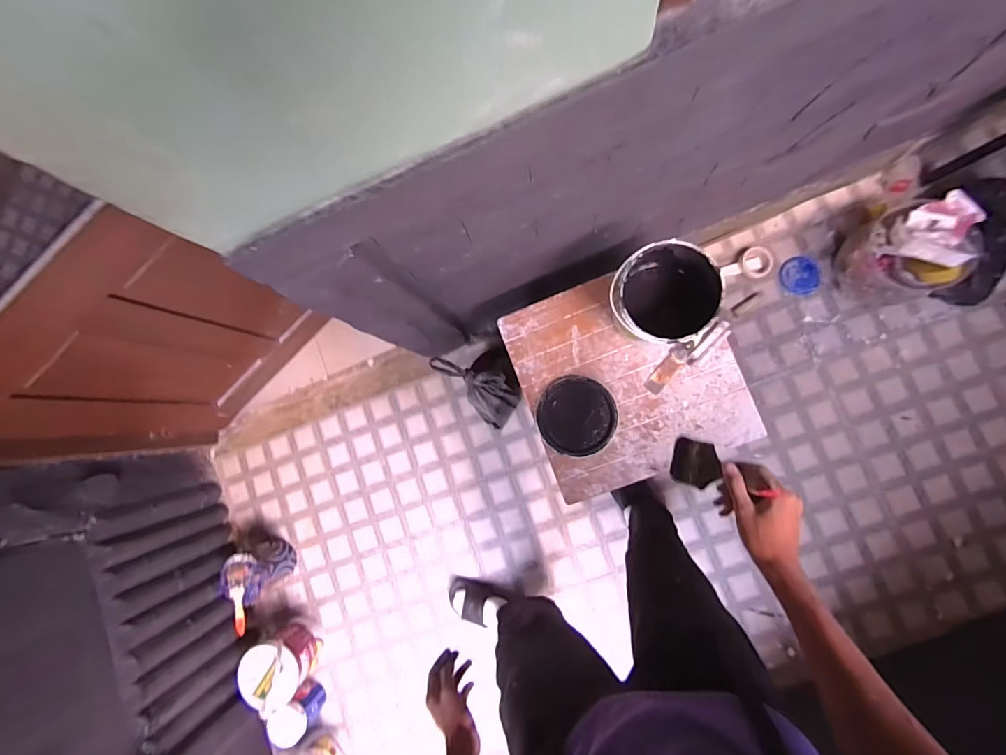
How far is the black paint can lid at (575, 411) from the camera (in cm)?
98.3
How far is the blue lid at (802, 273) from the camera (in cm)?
136.1
